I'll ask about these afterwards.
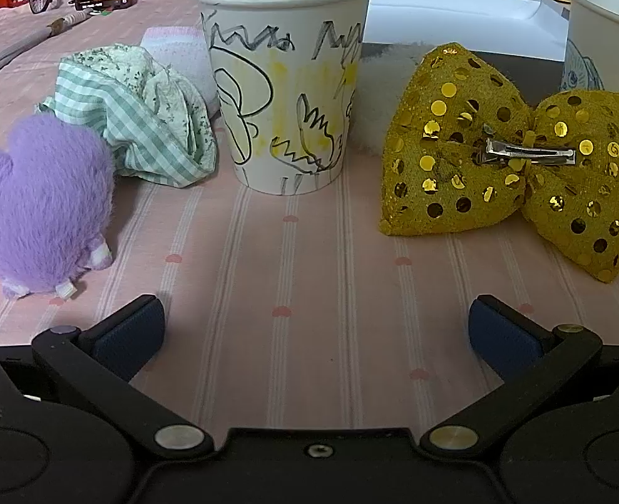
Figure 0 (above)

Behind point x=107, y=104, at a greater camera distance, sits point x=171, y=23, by 23.8 cm.
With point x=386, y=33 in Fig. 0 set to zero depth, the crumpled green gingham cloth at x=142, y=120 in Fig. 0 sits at -18.7 cm.
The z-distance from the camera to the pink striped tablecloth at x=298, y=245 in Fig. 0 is 18.2 cm.
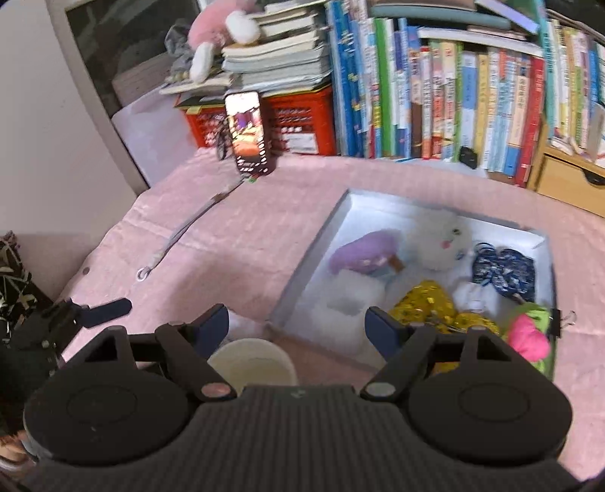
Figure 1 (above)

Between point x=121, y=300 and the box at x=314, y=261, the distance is 22.2 cm.
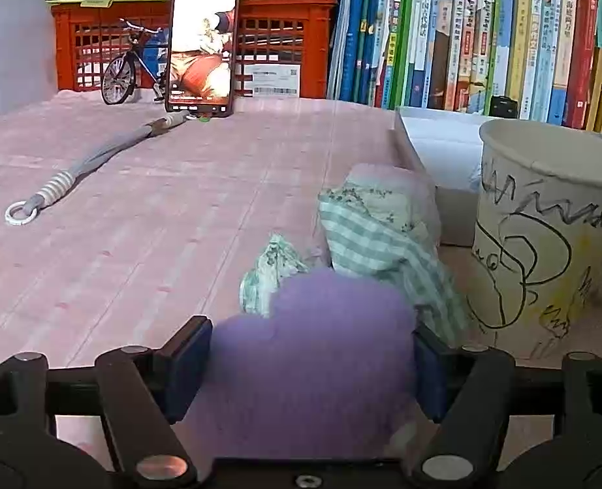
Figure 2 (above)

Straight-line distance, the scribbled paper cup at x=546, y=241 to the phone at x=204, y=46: 45.3 cm.
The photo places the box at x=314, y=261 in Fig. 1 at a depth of 33.9 cm.
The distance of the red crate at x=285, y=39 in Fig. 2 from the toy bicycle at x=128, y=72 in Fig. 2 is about 20.1 cm.
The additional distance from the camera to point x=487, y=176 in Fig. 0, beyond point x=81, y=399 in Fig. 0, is 9.4 cm.
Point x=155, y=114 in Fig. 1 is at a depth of 54.7 cm.
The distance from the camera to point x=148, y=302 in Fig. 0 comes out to 13.4 cm.
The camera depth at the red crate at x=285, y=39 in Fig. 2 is 55.2 cm.
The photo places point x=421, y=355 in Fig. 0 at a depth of 14.6 cm.
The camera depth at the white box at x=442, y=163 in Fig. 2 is 40.6 cm.
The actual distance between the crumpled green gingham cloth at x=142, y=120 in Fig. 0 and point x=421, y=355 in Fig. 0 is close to 13.4 cm.
